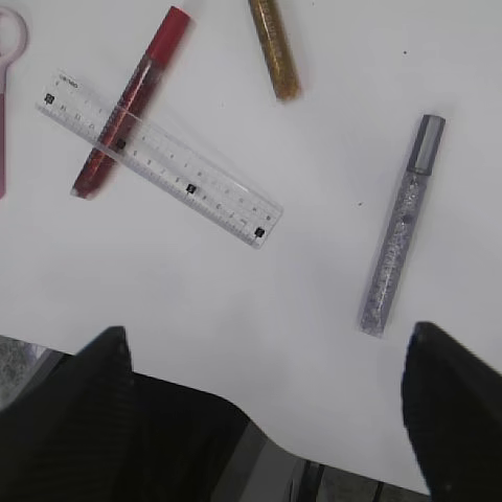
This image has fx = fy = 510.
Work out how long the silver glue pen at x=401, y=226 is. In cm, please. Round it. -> 13 cm, roughly.
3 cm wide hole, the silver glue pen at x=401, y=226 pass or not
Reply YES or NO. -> YES.
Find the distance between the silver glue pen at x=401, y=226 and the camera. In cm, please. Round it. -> 29 cm, roughly.
